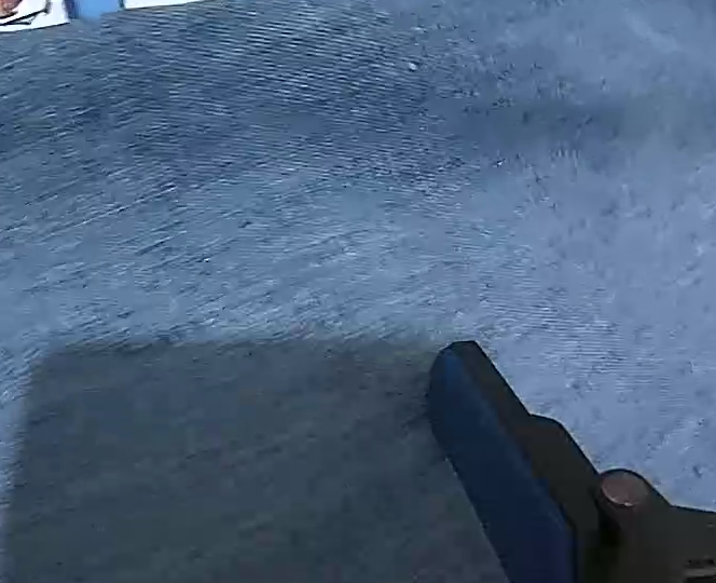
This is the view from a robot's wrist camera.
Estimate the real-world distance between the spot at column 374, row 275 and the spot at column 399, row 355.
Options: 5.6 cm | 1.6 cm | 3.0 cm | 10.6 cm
1.6 cm
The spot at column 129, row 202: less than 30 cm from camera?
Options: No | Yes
Yes
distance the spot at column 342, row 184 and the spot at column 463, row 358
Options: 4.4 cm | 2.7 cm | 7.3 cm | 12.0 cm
4.4 cm
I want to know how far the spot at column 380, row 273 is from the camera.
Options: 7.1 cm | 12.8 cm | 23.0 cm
12.8 cm
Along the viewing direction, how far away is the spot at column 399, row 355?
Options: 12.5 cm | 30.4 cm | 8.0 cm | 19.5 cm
12.5 cm
